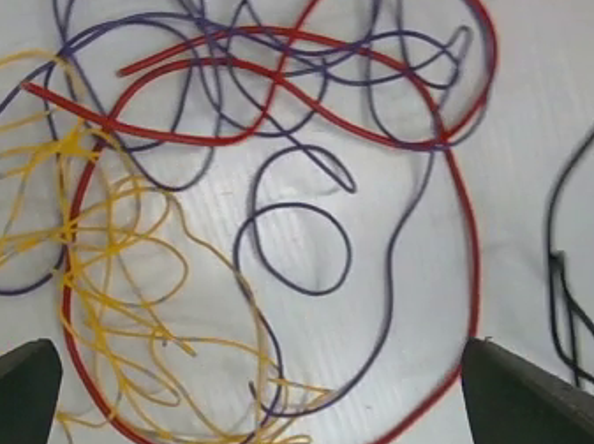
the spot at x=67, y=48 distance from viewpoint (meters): 0.26
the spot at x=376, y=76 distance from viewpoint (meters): 0.29
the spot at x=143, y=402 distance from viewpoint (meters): 0.27
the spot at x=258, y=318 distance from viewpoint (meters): 0.28
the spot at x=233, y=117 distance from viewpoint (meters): 0.27
